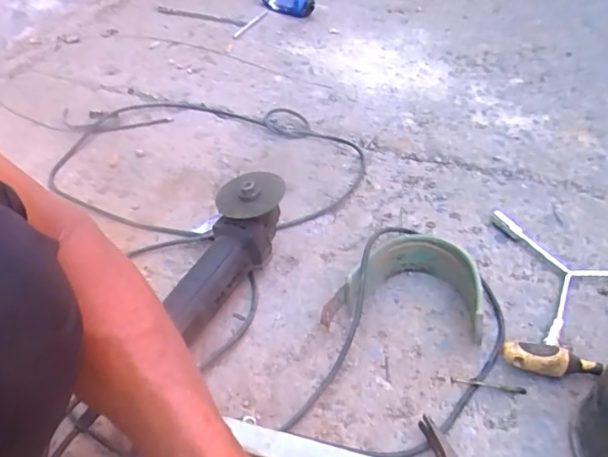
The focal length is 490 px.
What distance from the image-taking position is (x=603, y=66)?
111.8 cm

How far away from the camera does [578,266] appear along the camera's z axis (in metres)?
0.660

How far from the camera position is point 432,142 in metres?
0.895

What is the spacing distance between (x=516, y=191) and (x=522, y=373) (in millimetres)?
337

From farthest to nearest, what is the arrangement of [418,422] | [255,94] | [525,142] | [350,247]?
[255,94]
[525,142]
[350,247]
[418,422]

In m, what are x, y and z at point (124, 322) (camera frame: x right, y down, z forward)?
(-0.119, 0.062, 0.324)

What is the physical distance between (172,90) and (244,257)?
605 millimetres

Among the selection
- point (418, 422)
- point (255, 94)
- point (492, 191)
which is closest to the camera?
point (418, 422)

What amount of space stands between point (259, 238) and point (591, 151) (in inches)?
24.85

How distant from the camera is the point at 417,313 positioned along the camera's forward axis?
2.000 feet

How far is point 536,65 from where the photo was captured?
44.12 inches

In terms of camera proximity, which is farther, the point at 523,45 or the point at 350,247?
the point at 523,45

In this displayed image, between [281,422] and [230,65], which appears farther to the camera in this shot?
[230,65]

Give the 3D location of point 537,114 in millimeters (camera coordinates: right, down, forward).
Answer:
(457, -223, 957)

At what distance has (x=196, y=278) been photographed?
580 mm

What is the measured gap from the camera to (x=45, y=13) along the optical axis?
1.344 metres

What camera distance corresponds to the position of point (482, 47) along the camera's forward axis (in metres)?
1.170

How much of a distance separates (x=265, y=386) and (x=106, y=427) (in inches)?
6.76

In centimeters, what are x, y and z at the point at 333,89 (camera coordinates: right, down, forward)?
(6.2, -29.6, 104.5)

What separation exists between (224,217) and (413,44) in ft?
2.776

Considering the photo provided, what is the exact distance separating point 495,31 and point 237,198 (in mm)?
965

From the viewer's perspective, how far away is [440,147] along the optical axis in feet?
2.862
